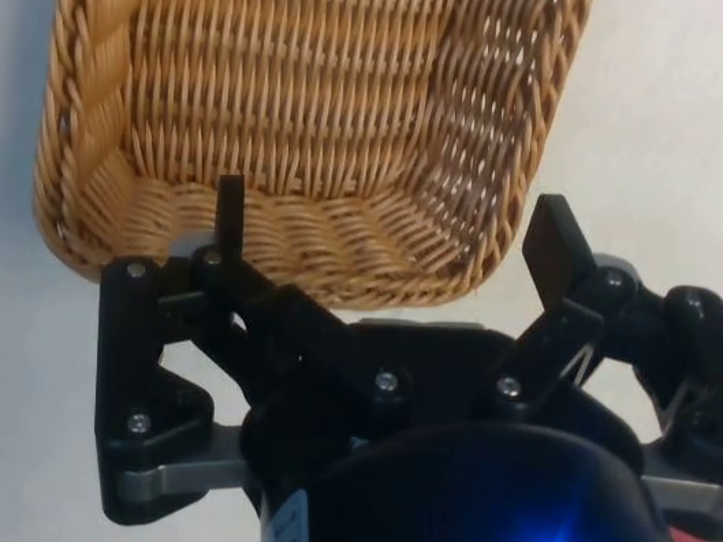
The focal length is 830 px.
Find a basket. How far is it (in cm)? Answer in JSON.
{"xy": [299, 245], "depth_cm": 34.5}
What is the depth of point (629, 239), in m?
0.429
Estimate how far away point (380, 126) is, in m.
0.359
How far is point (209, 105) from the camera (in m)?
0.341
